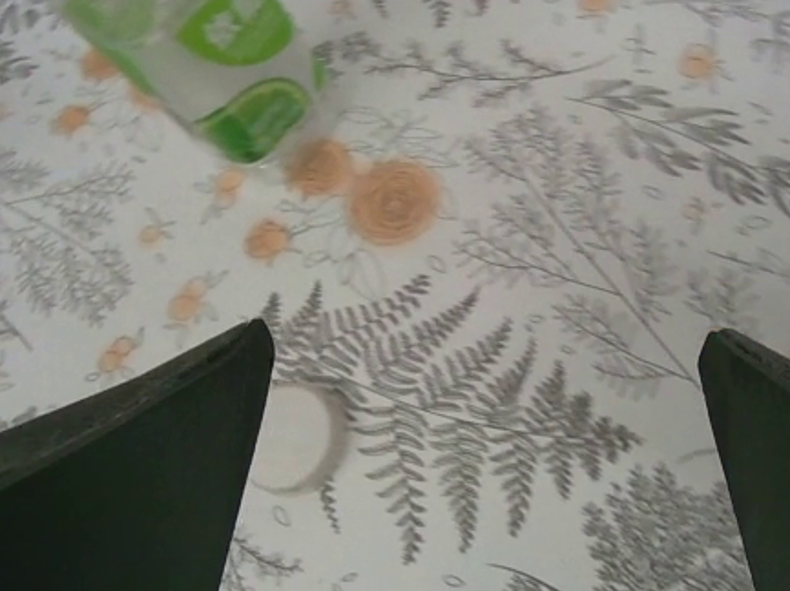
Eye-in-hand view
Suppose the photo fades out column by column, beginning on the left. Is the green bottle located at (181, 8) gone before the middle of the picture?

yes

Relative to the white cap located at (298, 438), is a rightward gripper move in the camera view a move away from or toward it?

away from

